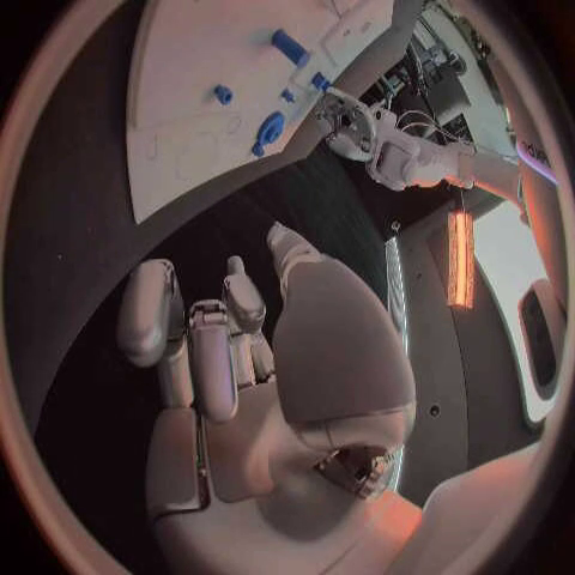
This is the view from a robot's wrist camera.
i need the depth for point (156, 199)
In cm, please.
15.4 centimetres
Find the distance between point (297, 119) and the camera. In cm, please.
29.6 centimetres
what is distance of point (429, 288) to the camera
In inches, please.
61.7 inches
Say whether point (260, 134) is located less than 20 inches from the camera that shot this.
yes
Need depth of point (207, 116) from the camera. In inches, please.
5.0 inches
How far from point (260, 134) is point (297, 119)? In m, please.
0.138 metres
